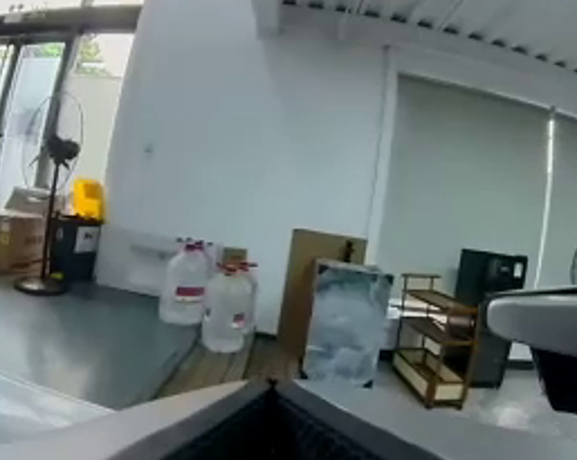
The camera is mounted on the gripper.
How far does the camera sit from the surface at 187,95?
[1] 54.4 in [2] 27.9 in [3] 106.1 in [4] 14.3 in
3
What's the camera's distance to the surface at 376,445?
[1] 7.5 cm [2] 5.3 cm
1
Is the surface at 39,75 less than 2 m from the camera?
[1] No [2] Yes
1
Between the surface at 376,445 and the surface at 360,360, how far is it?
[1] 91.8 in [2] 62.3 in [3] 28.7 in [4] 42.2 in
1
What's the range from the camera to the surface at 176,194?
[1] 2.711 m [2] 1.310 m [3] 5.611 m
1
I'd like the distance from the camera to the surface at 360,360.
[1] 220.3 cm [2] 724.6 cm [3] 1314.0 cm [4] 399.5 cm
1
